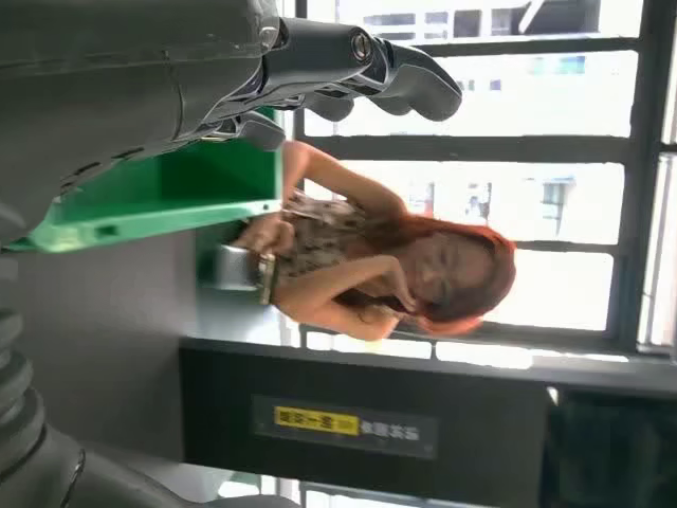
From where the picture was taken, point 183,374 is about 0.44 m away.
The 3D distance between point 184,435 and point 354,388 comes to 0.18 m.
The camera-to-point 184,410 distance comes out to 0.44 m.
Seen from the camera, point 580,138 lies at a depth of 1.76 m.
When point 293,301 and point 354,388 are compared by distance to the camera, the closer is point 354,388.
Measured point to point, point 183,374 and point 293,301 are 0.31 m apart.
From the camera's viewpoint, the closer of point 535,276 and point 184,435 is point 184,435.
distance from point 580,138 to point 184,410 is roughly 1.81 m
